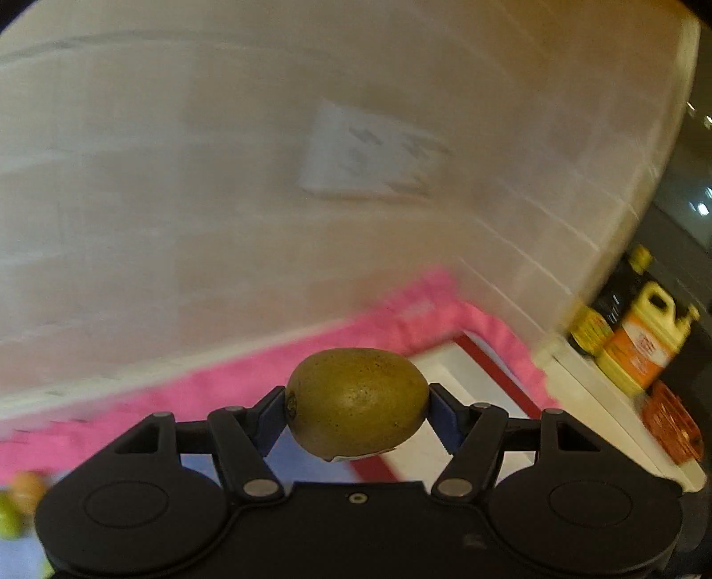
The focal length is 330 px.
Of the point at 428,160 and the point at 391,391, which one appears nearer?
the point at 391,391

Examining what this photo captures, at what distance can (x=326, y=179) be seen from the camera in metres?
0.292

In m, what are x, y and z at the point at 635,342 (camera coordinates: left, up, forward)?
(-0.568, -0.070, 0.498)

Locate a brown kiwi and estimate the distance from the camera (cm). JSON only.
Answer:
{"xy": [356, 401], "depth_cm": 12.0}

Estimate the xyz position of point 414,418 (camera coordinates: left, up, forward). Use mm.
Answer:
(-22, -44, 127)

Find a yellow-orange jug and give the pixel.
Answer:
(645, 339)

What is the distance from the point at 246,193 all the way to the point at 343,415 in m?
0.213

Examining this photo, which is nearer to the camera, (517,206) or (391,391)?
(391,391)

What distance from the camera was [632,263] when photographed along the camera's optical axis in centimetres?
49.7

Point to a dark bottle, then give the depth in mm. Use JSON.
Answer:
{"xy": [623, 285], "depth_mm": 519}

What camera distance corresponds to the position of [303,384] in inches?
5.02

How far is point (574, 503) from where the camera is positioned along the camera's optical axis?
0.047 meters

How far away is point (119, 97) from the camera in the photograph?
14.1cm

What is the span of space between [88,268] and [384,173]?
0.294 metres

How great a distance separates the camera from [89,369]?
0.249m

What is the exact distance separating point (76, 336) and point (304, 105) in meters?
0.289

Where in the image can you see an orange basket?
(672, 423)

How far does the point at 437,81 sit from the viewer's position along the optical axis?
27.9 centimetres

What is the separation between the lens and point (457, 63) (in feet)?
0.899

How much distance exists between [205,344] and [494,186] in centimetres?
45.7
